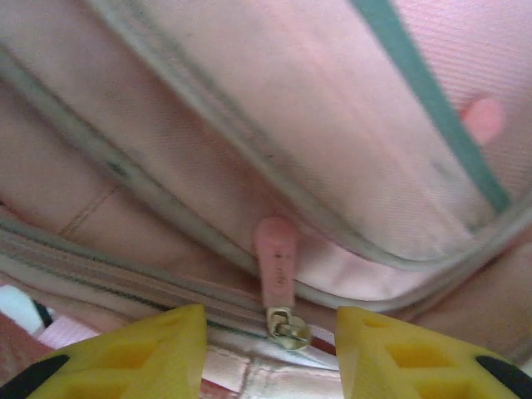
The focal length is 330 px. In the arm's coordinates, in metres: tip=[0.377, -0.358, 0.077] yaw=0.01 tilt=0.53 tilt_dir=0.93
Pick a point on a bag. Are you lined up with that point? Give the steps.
Bag: pixel (117, 151)
Where the gripper would land: (258, 308)
Offset right in the image ≈ -0.041 m
Offset up in the image ≈ 0.047 m
Image right, in the arm's axes = (cos(yaw), sin(yaw)) = (cos(0.01), sin(0.01)) = (1.000, 0.010)
Image up, in the arm's axes = (-sin(yaw), cos(yaw)) = (-0.010, 1.000)
Move = offset right * image right + offset up * image up = -0.041 * (1.000, 0.010) + 0.047 * (-0.010, 1.000) = (-0.041, 0.047) m
New position = tip + move = (0.377, -0.358) + (-0.041, 0.047) = (0.336, -0.311) m
Length of the move = sqrt((-0.041)^2 + 0.047^2) = 0.062 m
Lined up (within 0.02 m)? 0.062 >= 0.02, so no
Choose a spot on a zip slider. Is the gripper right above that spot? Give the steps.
Zip slider: pixel (276, 236)
Where the gripper would land: (258, 308)
Offset right in the image ≈ 0.005 m
Offset up in the image ≈ 0.023 m
Image right, in the arm's axes = (cos(yaw), sin(yaw)) = (cos(0.01), sin(0.01)) = (1.000, 0.010)
Image up, in the arm's axes = (-sin(yaw), cos(yaw)) = (-0.010, 1.000)
Move = offset right * image right + offset up * image up = 0.005 * (1.000, 0.010) + 0.023 * (-0.010, 1.000) = (0.005, 0.023) m
New position = tip + move = (0.377, -0.358) + (0.005, 0.023) = (0.382, -0.335) m
Length of the move = sqrt(0.005^2 + 0.023^2) = 0.024 m
Lined up (within 0.02 m)? 0.024 >= 0.02, so no
